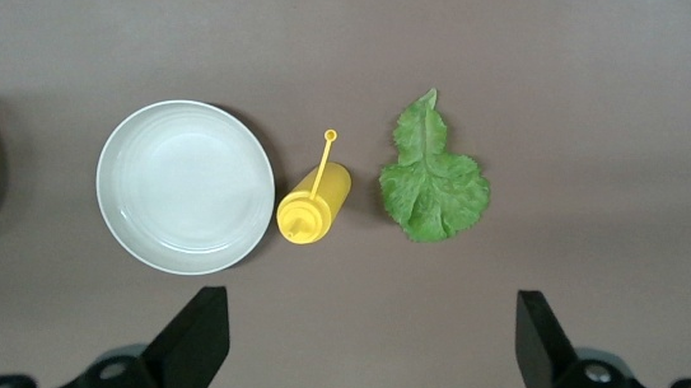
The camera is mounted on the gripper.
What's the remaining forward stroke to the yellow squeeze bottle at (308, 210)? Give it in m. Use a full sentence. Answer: In the gripper's forward direction, the gap from the tips to the yellow squeeze bottle at (308, 210) measures 0.245 meters.
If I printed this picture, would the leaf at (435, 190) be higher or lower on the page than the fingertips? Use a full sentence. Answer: In the picture, the leaf at (435, 190) appears higher than the fingertips.
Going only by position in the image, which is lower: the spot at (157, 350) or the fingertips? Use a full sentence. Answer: In the image, the spot at (157, 350) appears lower than the fingertips.
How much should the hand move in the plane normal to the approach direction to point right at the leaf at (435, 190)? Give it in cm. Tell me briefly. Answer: Go 4.4 centimeters to the right and 5.9 centimeters down.
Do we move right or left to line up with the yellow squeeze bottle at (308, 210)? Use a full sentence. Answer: Aligning the TCP with the yellow squeeze bottle at (308, 210) requires a shift to the left.
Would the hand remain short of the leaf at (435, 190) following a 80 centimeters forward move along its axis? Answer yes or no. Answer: No.
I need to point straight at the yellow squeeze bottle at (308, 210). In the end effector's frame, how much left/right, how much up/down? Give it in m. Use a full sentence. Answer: Move the gripper 0.071 meters to the left and 0.042 meters down.
